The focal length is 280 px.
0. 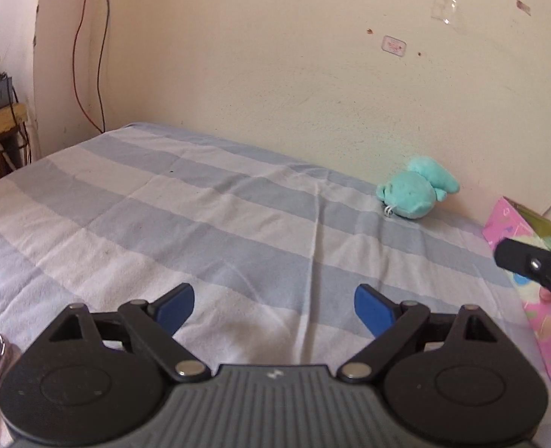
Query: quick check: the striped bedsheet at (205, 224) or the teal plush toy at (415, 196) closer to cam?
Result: the striped bedsheet
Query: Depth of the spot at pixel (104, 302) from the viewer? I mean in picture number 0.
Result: ~15.7cm
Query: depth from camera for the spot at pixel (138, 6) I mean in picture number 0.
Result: ~35.1cm
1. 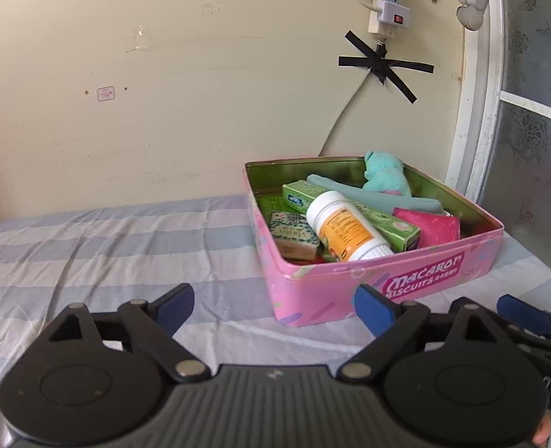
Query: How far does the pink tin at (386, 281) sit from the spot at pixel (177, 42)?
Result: ~45.5cm
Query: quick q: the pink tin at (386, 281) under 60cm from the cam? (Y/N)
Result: Y
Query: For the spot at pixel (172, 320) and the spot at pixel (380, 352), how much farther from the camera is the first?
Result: ~4.3cm
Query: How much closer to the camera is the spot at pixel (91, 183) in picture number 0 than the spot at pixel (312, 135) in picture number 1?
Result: 24.1cm
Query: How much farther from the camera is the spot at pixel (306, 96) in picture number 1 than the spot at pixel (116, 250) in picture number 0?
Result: 27.0cm
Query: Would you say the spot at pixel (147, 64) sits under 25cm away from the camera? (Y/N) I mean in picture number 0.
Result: N
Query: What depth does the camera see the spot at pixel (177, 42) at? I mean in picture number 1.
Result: ~37.1cm
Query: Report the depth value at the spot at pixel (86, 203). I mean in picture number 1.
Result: ~46.9cm
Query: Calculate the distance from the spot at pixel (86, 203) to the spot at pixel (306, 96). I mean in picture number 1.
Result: ~47.1cm
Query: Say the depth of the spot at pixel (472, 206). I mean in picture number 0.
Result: ~39.7cm
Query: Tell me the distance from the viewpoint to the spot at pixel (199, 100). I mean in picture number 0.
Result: ~43.3cm
